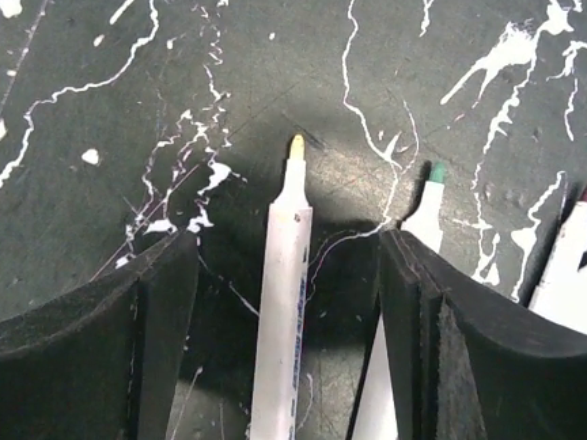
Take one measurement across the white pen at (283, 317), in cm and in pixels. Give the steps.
True size ~ 1.3 cm
Opposite edges: (259, 315), (303, 319)
Size in pixels = sqrt((303 - 259)**2 + (319 - 315)**2) = 44 px
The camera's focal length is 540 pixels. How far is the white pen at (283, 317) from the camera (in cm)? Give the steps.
Depth = focal length * true size / size in pixels = 540 * 1.3 / 44 = 16.0 cm
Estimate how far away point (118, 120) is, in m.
0.155
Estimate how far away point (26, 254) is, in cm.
15.3
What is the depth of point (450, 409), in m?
0.081
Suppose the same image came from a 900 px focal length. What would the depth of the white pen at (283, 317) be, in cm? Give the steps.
Depth = focal length * true size / size in pixels = 900 * 1.3 / 44 = 26.6 cm
